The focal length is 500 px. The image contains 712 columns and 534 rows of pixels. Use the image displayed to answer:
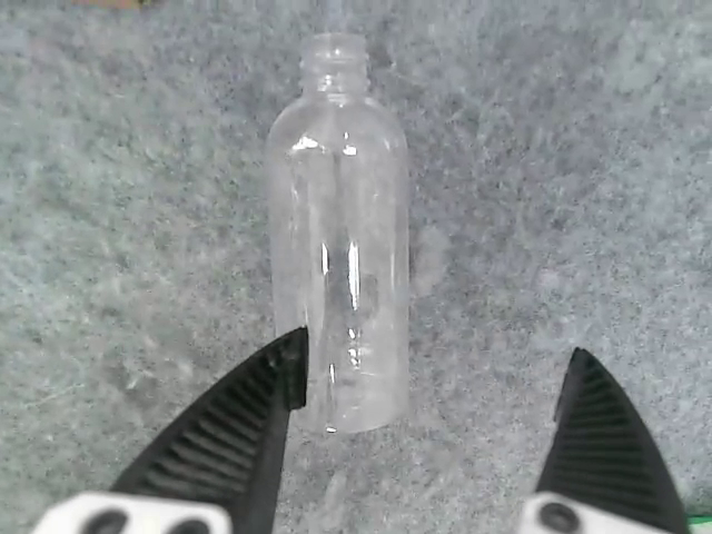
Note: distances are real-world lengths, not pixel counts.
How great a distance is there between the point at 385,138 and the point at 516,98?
0.160 feet

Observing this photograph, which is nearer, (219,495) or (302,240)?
(219,495)

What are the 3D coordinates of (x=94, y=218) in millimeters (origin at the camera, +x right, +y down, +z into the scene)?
(-83, -15, 162)

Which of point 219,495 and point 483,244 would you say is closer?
point 219,495

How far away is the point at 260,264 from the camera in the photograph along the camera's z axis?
0.570 feet

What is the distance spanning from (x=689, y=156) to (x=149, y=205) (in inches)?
7.72

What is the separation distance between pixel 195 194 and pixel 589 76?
0.142m

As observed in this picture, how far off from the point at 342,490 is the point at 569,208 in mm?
139

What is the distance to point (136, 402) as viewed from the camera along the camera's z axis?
0.177m

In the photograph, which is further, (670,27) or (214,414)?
(670,27)

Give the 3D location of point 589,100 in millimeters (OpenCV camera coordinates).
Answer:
(84, -58, 180)

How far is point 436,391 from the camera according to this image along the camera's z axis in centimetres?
19.5

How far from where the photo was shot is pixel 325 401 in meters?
0.182

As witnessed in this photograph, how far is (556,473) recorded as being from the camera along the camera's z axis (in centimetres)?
8.5

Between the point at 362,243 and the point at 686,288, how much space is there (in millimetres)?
137

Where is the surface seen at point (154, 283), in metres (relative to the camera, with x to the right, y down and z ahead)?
(-0.066, 0.006, 0.169)

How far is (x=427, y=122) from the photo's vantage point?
0.565ft

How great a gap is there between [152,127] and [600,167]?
6.16 inches

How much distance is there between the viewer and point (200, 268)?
0.560ft

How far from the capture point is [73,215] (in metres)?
0.161

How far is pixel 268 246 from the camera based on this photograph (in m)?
0.173
